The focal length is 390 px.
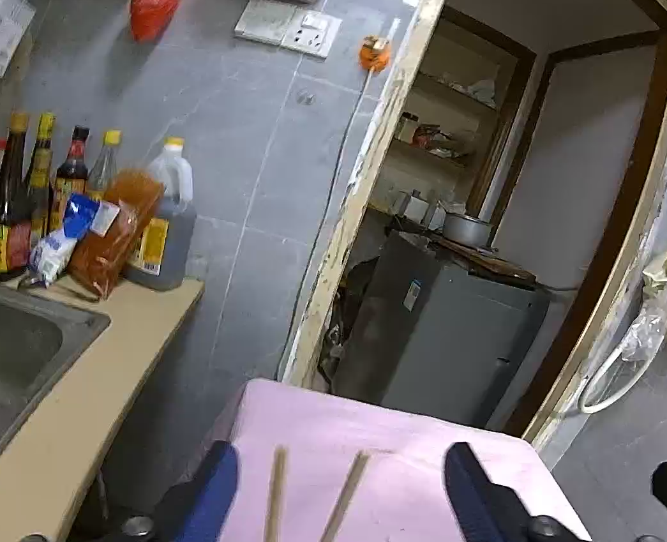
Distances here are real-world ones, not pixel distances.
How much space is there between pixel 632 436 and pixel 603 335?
281 millimetres

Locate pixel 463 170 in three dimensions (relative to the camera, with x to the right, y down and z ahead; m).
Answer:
(0.706, -0.583, 2.061)

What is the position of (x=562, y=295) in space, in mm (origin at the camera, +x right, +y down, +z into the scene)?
(815, 55, 1238)

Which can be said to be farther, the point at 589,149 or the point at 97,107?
the point at 589,149

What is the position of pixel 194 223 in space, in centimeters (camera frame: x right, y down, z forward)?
(-23.9, -8.9, 65.1)

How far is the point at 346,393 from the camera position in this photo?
1640 mm

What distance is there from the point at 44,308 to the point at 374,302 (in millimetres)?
1271

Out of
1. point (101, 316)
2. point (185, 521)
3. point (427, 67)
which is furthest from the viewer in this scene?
point (427, 67)

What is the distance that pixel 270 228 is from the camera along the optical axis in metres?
0.72

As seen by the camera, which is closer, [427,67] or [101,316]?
[101,316]

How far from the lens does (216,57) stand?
2.021ft

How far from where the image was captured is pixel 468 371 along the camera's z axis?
4.206 feet

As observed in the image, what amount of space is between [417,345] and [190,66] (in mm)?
1008

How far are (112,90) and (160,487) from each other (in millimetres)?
953

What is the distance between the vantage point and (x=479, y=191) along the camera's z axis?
195.1 centimetres

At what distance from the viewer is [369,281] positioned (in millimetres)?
1707

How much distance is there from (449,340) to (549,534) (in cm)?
122.4

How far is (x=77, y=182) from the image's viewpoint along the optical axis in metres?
0.60

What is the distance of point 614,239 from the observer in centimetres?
86.9

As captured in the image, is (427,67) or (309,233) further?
(427,67)

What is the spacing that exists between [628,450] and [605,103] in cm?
129.2

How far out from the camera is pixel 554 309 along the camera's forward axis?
49.19 inches

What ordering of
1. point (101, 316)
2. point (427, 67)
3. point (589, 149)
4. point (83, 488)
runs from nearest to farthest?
1. point (83, 488)
2. point (101, 316)
3. point (589, 149)
4. point (427, 67)
